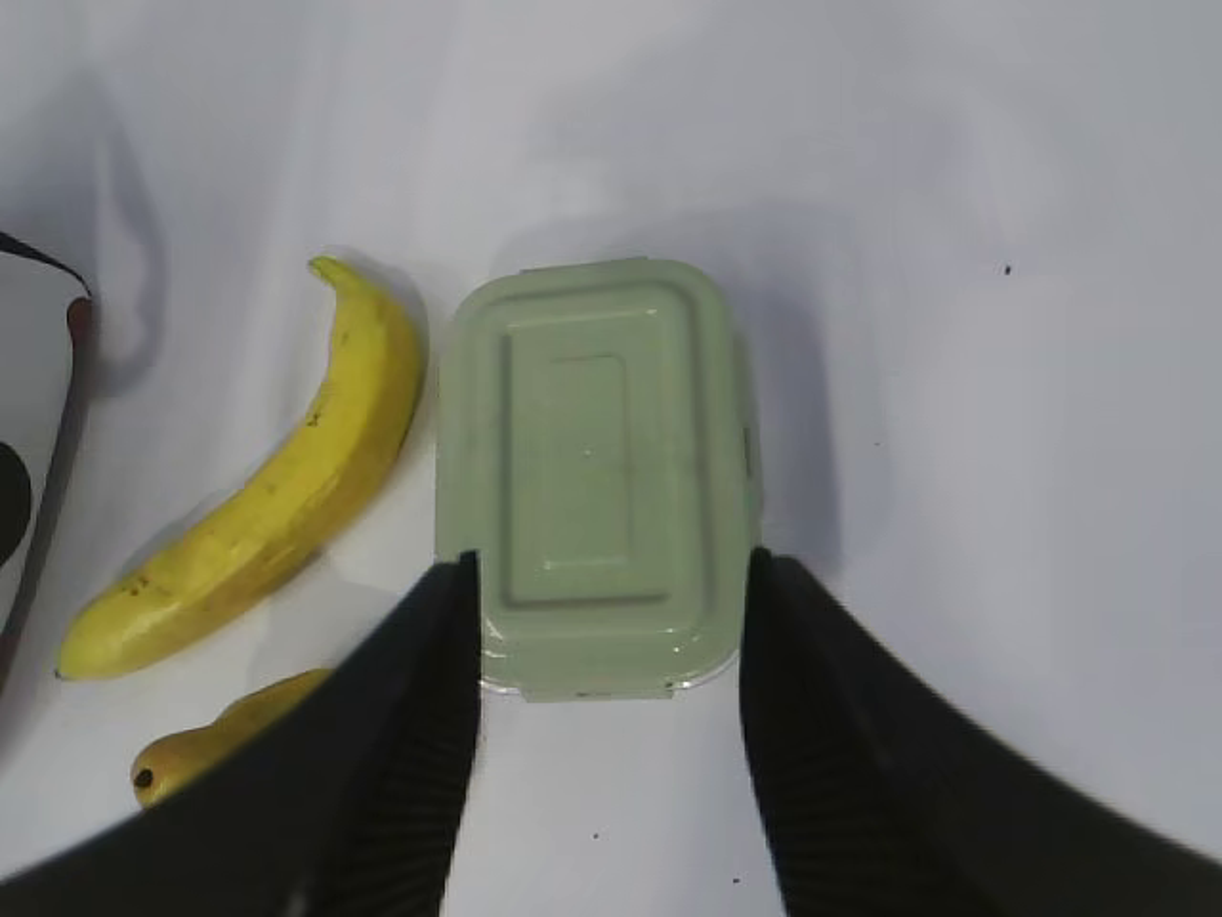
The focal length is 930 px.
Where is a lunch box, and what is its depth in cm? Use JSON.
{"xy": [589, 470], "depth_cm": 30.4}
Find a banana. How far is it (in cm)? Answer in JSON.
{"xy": [268, 516], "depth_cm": 34.6}
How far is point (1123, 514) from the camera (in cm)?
32.2
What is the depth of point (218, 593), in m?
0.35
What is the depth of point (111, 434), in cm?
41.4
